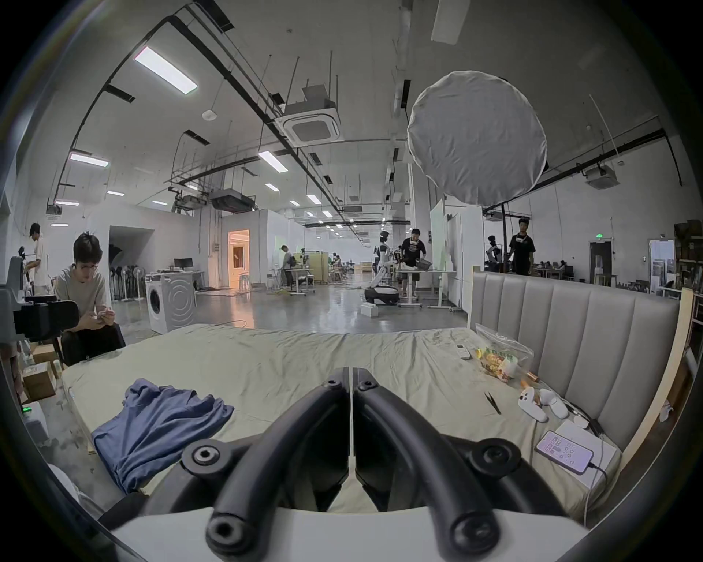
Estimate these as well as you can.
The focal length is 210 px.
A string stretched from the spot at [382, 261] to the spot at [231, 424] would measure 404 cm.
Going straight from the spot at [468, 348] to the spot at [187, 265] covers 835 cm.
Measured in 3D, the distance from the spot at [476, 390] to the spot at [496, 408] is 11 cm.
